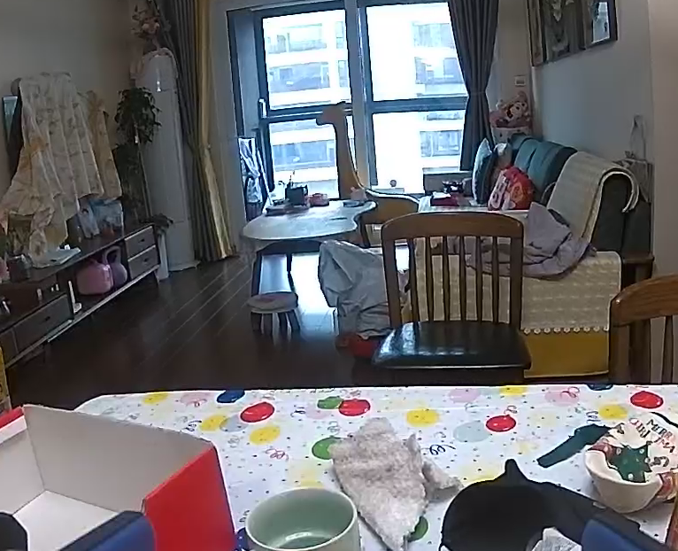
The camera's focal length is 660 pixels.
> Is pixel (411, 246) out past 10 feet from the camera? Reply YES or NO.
NO
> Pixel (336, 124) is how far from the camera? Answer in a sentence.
Looking through the camera, pixel (336, 124) is about 16.3 feet away.
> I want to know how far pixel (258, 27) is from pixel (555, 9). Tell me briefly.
Straight-line distance, pixel (258, 27) to pixel (555, 9): 8.3 feet.
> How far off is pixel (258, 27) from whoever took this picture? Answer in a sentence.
From where the picture was taken, pixel (258, 27) is about 16.6 feet away.
